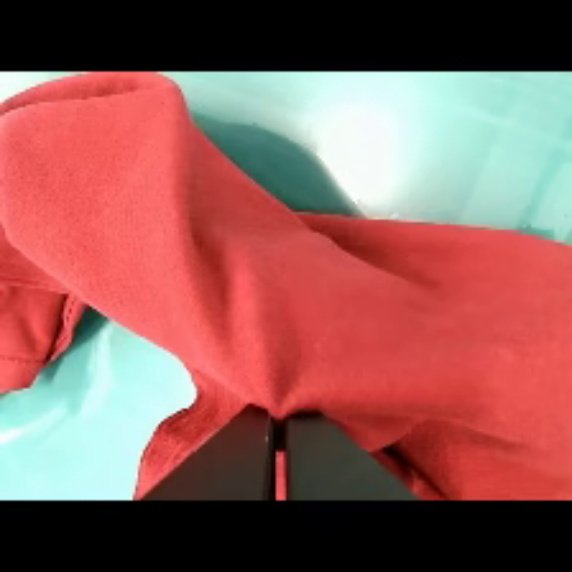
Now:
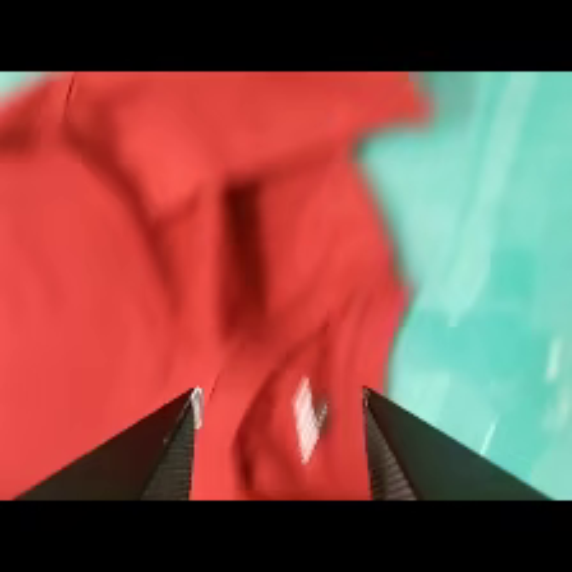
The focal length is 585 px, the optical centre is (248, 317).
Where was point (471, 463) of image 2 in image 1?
on the gripper
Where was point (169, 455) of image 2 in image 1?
on the gripper
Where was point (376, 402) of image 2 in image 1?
on the gripper
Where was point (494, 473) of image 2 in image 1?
on the gripper
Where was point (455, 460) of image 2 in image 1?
on the gripper
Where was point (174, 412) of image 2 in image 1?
on the gripper
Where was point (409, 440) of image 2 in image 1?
on the gripper
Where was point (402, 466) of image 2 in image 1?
on the gripper
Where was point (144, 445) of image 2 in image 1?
on the gripper
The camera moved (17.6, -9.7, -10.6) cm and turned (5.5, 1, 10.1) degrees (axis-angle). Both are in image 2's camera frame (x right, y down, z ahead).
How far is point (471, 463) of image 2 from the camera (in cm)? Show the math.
Match in image 1: it moves with the camera, so can't triangulate
Depth by eye: about 11.7 cm
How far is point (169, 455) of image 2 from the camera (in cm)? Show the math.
Match in image 1: it moves with the camera, so can't triangulate
Depth by eye: about 13.2 cm
